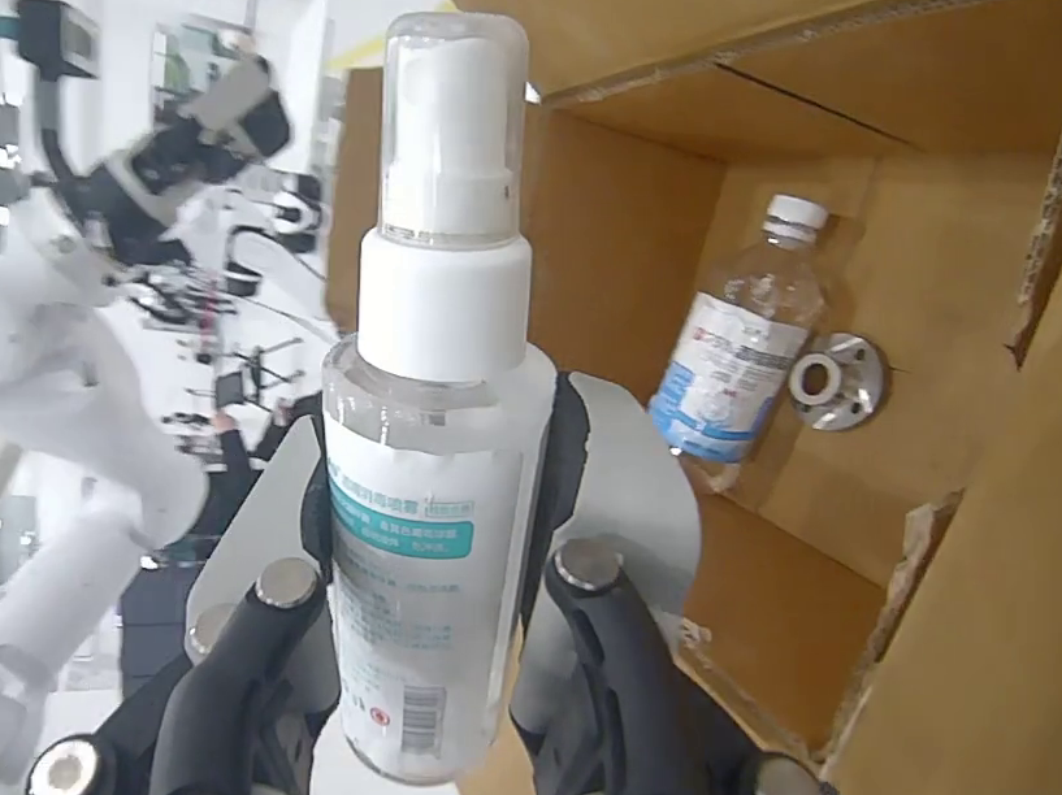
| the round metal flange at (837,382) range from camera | 336 mm |
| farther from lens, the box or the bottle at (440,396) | the box |
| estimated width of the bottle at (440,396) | 36 mm |
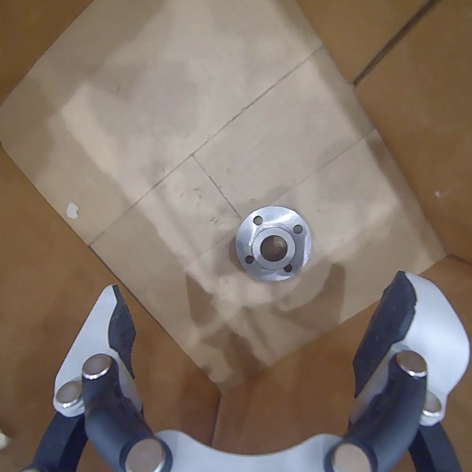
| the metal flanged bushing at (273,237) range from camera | 190 mm |
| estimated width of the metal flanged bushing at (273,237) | 55 mm |
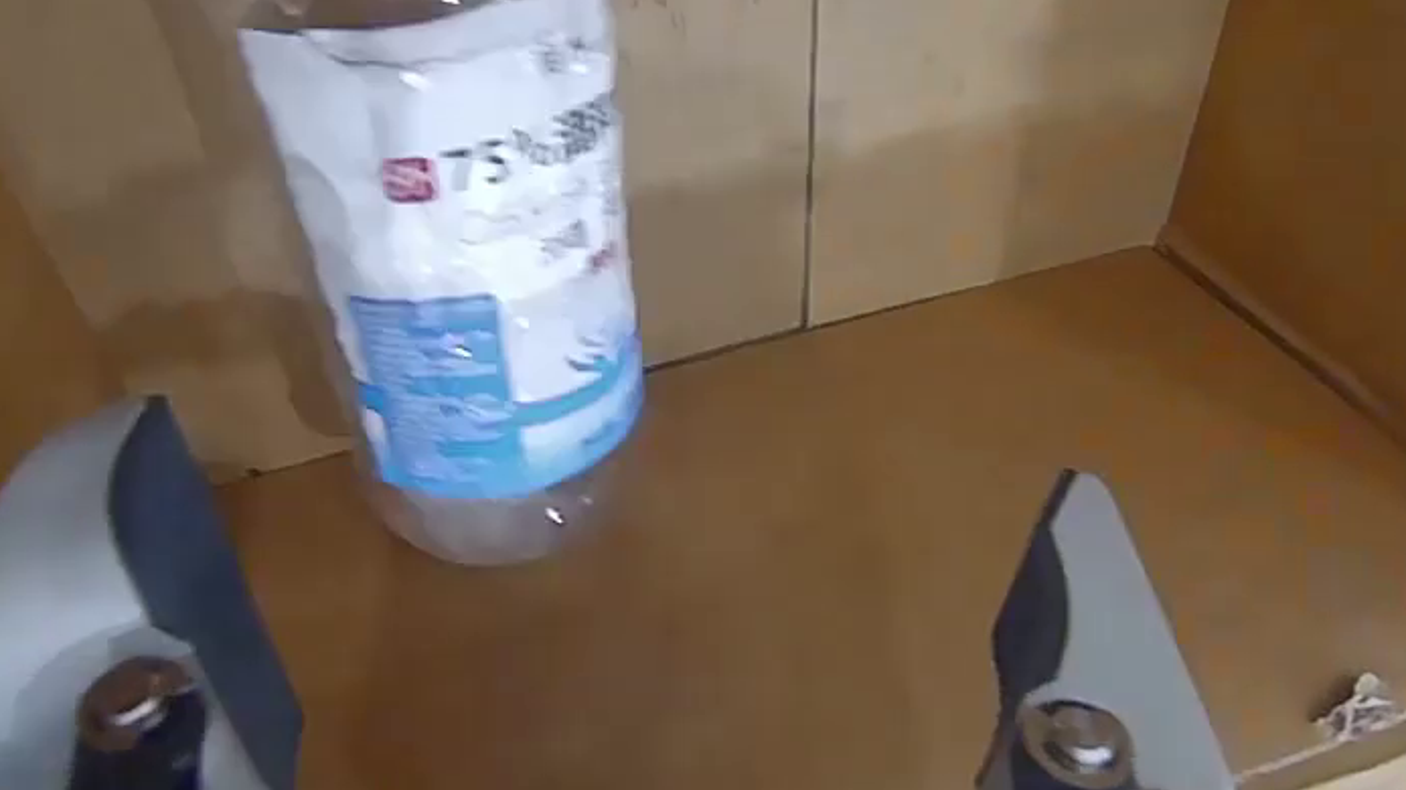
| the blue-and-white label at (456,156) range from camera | 151 mm |
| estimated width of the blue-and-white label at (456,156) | 55 mm |
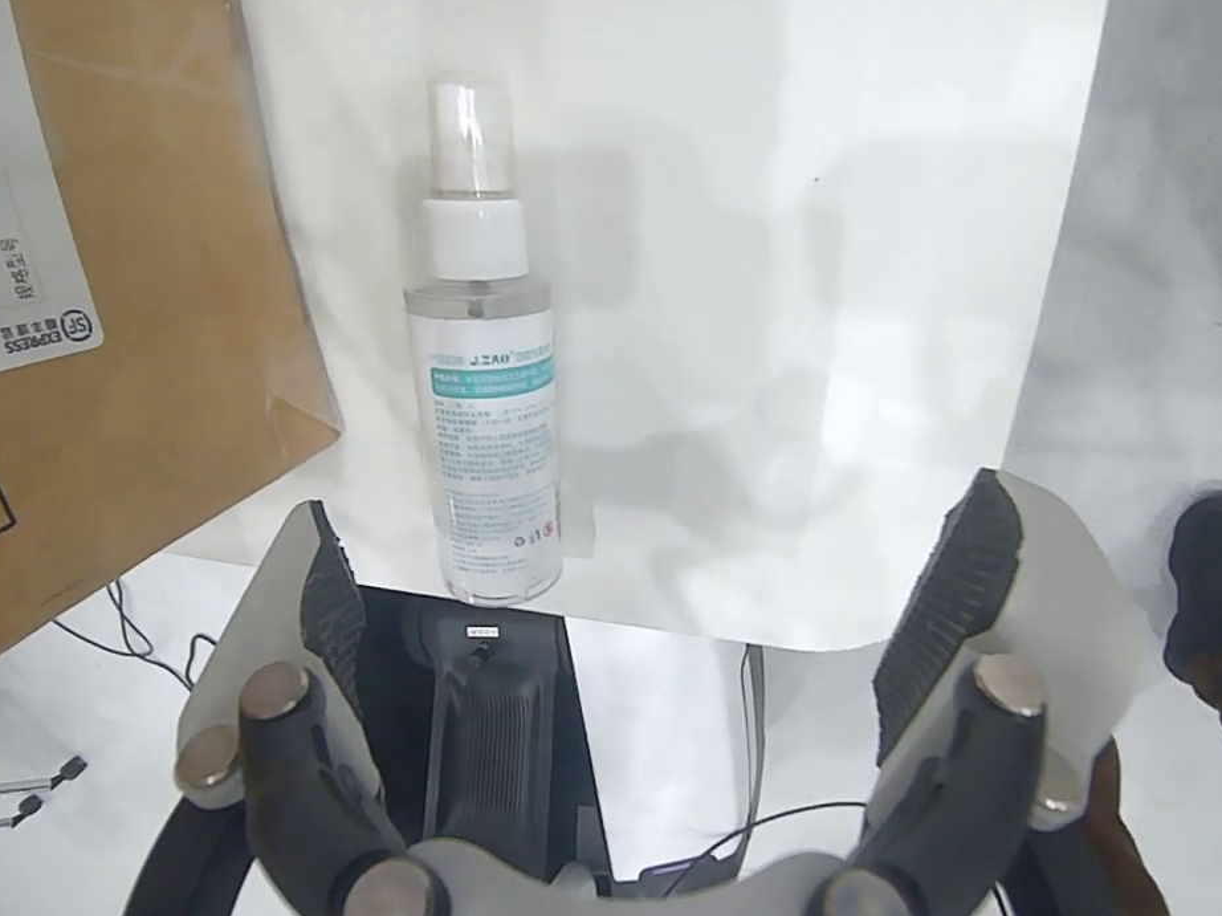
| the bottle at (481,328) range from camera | 160 mm |
